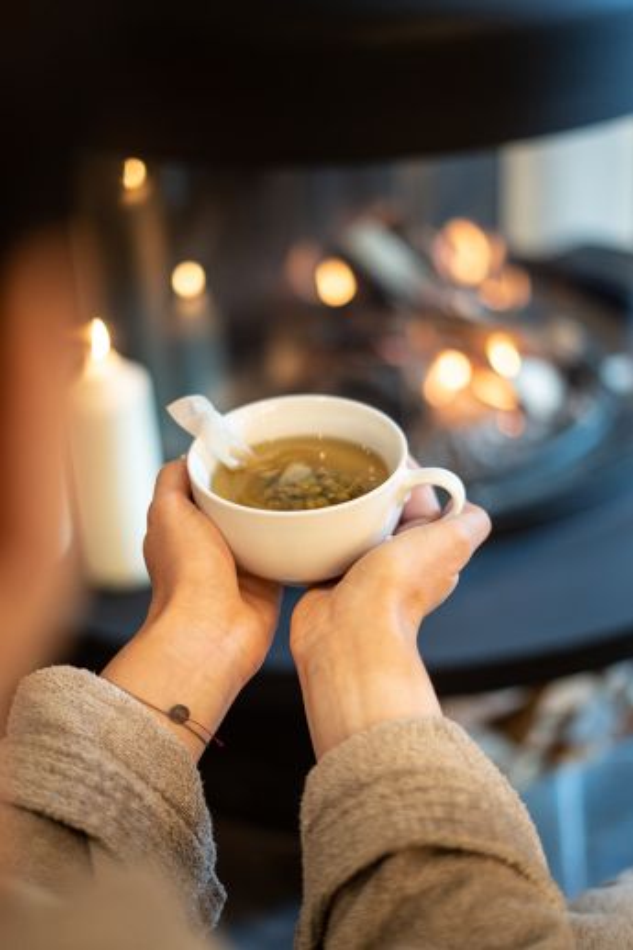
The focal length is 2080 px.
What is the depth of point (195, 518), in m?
0.945
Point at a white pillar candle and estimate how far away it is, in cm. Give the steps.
Location: (114, 463)
Opposite edges: (101, 321), (116, 587)
Apparent span = sqrt((116 - 101)**2 + (587 - 321)**2) = 266 px
True span ~ 17.5 cm
Depth = focal length * true span / apparent span = 2080 * 17.5 / 266 = 136.8 cm
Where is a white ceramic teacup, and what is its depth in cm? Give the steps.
Location: (320, 525)
Opposite edges: (217, 521), (452, 474)
Apparent span = sqrt((452 - 217)**2 + (521 - 474)**2) = 240 px
True span ~ 10.7 cm
Depth = focal length * true span / apparent span = 2080 * 10.7 / 240 = 92.7 cm
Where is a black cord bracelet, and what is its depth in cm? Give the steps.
Location: (177, 718)
Opposite edges: (103, 677), (221, 743)
Apparent span = sqrt((221 - 103)**2 + (743 - 677)**2) = 135 px
True span ~ 5.9 cm
Depth = focal length * true span / apparent span = 2080 * 5.9 / 135 = 90.9 cm
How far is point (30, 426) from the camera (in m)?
1.439
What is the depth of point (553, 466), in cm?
148.1
